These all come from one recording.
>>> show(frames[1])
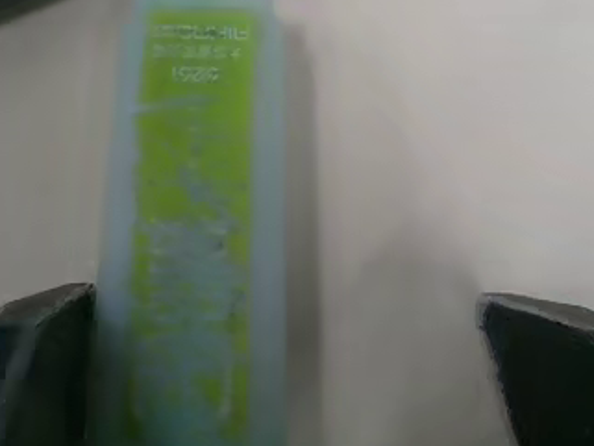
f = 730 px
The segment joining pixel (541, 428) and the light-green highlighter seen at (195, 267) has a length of 0.05 m.
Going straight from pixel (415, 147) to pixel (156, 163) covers 0.05 m.
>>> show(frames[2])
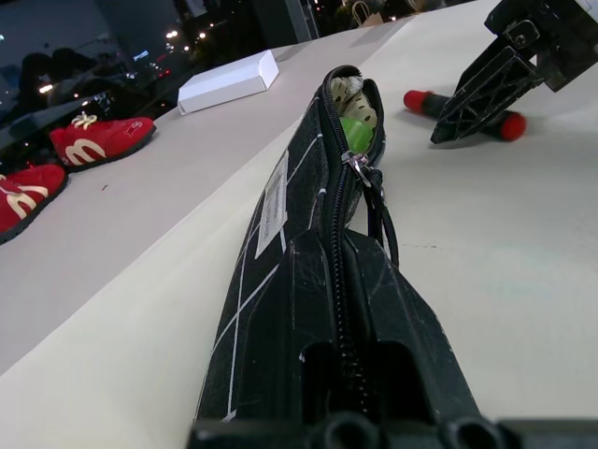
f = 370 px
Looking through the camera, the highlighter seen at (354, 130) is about 0.18 m away.
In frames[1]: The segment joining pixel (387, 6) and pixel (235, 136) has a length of 0.05 m.
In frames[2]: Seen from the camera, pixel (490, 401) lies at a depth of 0.13 m.
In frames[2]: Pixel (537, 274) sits 0.16 m from the camera.
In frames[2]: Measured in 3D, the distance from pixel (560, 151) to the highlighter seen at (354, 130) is 0.14 m.
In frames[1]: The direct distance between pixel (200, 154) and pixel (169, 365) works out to 0.03 m.
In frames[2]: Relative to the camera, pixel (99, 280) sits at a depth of 0.30 m.
